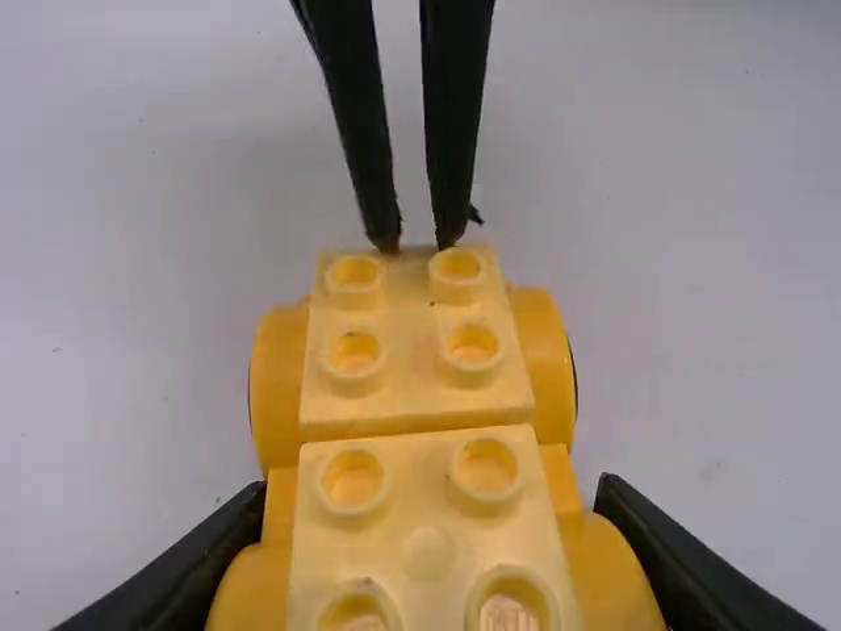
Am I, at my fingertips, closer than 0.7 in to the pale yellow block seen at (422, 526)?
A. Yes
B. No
B
